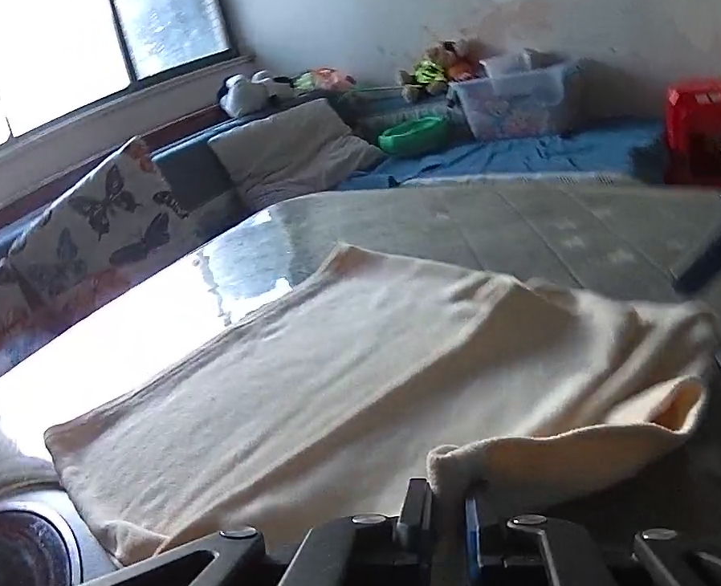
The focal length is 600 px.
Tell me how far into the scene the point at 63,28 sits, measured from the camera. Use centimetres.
Roughly 244.7 cm.
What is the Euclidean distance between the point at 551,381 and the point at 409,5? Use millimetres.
Roughly 2438 mm.
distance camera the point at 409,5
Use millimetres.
Roughly 2326 mm.
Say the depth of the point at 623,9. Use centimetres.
Roughly 176.5 cm.
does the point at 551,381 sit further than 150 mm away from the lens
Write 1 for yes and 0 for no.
1
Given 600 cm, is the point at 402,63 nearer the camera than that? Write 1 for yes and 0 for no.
1
